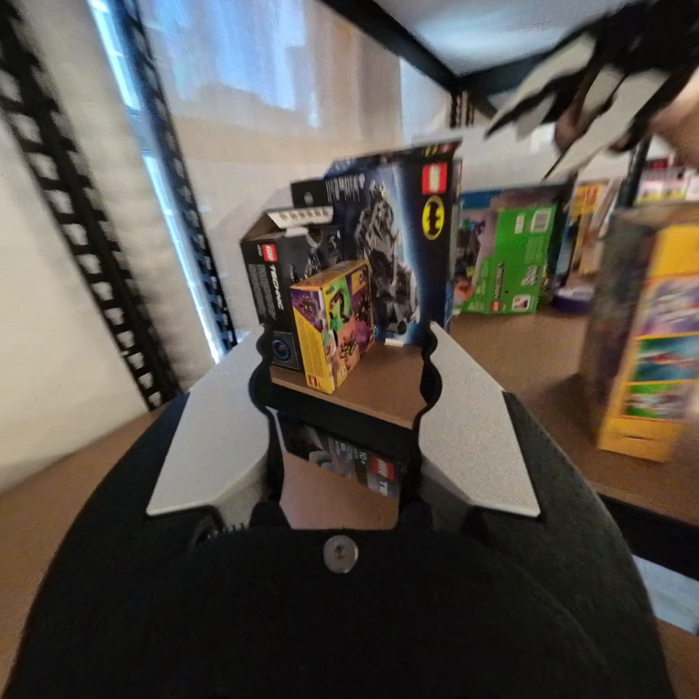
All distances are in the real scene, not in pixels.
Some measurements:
Q1. How much is the distance from point (231, 341) to point (608, 203)?
A1. 117.3cm

Q2. Please report the distance between the lens and point (231, 341).
A2. 49.0cm

Q3. As seen in the photo, which lies farther from the camera: point (358, 490) or point (352, 214)?
A3. Point (352, 214)

